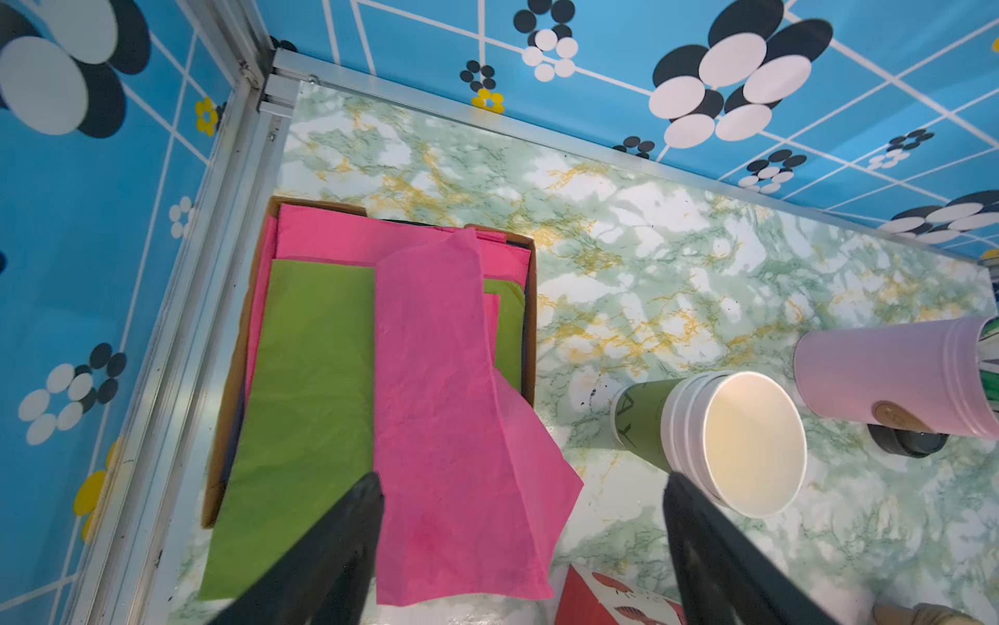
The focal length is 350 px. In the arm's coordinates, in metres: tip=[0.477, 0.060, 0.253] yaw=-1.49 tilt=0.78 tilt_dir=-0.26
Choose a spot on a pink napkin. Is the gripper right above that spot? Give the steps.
Pink napkin: pixel (320, 235)
Where the gripper would land: (434, 421)
Offset right in the picture ≈ -0.098 m
Offset up in the picture ≈ 0.134 m
Picture right, in the arm's axes = (cos(yaw), sin(yaw)) = (cos(-1.49), sin(-1.49)) = (0.081, -0.997)
Picture up, in the arm's axes = (-sin(yaw), cos(yaw)) = (0.997, 0.081)
Move = offset right × picture right + offset up × picture up = -0.098 × (0.081, -0.997) + 0.134 × (0.997, 0.081) = (0.126, 0.109) m
Goal = tip + move = (0.477, 0.060) + (0.126, 0.109) = (0.603, 0.169) m
Length of the move = √(0.126² + 0.109²) = 0.167 m
Lined up (within 0.02 m)? 0.167 ≥ 0.02, so no
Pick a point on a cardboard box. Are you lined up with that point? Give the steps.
Cardboard box: pixel (237, 370)
Where the gripper would land: (434, 421)
Offset right in the picture ≈ -0.138 m
Offset up in the picture ≈ 0.038 m
Picture right, in the arm's axes = (cos(yaw), sin(yaw)) = (cos(-1.49), sin(-1.49)) = (0.081, -0.997)
Picture up, in the arm's axes = (-sin(yaw), cos(yaw)) = (0.997, 0.081)
Move = offset right × picture right + offset up × picture up = -0.138 × (0.081, -0.997) + 0.038 × (0.997, 0.081) = (0.027, 0.141) m
Goal = tip + move = (0.477, 0.060) + (0.027, 0.141) = (0.504, 0.201) m
Length of the move = √(0.027² + 0.141²) = 0.144 m
Lined up (within 0.02 m)? 0.144 ≥ 0.02, so no
